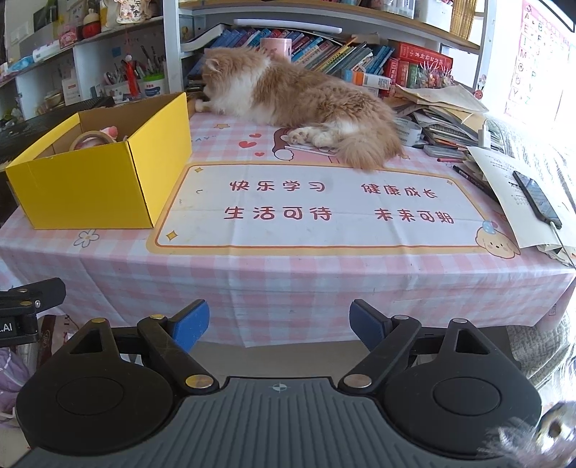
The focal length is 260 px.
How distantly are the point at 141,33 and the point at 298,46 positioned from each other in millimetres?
637

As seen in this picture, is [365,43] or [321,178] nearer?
[321,178]

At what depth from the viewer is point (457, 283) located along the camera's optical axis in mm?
277

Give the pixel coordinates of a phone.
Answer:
(536, 198)

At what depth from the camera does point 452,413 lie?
3.9cm

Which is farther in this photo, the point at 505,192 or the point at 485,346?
the point at 505,192

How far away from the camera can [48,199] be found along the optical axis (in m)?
0.255

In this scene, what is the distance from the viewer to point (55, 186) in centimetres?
24.3

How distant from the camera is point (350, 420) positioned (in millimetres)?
44

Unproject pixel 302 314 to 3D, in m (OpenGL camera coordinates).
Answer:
(0.029, -0.090, -0.315)

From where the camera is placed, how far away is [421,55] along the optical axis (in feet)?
2.024

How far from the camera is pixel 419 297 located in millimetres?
292

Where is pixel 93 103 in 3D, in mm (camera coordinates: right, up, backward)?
(-584, 433, -625)

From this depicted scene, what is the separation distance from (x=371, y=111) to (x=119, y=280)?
0.531 metres

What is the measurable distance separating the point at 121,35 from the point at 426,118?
1.128 metres

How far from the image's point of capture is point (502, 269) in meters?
0.272

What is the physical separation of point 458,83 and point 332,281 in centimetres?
83.9

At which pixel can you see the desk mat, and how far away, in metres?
(324, 205), 0.348 metres

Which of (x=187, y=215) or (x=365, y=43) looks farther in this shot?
(x=365, y=43)
